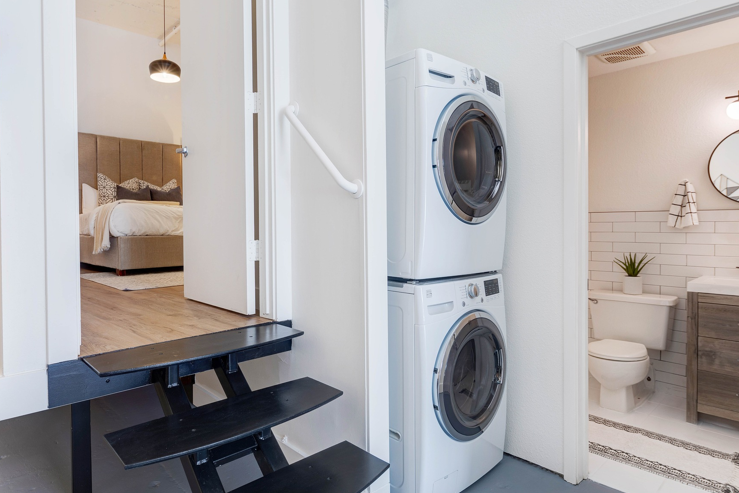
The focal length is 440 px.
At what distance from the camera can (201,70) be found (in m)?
2.27

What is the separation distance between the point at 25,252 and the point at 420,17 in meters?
2.22

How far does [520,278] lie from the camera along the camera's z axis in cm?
214

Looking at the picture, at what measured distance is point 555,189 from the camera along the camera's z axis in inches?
79.4

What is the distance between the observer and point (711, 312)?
8.45 feet

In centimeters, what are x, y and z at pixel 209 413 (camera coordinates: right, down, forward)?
(-49, 51, 136)

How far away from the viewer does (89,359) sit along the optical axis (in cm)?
141

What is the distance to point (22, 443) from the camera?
2.12 m

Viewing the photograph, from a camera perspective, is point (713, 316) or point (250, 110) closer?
point (250, 110)

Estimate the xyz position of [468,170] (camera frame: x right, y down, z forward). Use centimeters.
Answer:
(42, -32, 189)

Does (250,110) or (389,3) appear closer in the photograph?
(250,110)

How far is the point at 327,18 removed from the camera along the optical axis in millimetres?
1660

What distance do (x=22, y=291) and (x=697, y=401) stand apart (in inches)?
129

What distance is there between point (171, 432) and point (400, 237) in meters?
1.00

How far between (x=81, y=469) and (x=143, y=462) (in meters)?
0.82

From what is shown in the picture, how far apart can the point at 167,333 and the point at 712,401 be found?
2.87 m

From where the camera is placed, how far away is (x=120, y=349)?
151 centimetres

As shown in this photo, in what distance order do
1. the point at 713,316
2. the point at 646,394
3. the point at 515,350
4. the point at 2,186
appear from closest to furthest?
the point at 2,186 < the point at 515,350 < the point at 713,316 < the point at 646,394

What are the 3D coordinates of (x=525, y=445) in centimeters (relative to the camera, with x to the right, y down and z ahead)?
(71, 91, 211)

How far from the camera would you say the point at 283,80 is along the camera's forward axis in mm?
1853

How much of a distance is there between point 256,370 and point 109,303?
976 mm

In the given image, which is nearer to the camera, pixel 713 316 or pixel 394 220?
pixel 394 220

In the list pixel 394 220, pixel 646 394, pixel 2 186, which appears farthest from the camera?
pixel 646 394
